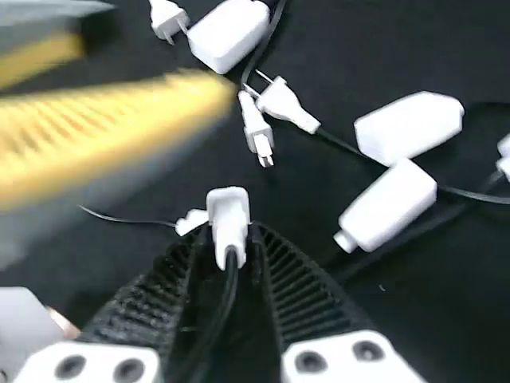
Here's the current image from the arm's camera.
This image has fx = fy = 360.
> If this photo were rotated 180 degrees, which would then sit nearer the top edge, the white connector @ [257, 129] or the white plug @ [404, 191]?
The white plug.
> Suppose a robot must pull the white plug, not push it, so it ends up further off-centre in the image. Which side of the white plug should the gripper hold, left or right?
Right.
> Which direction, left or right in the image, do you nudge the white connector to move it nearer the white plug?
Right.
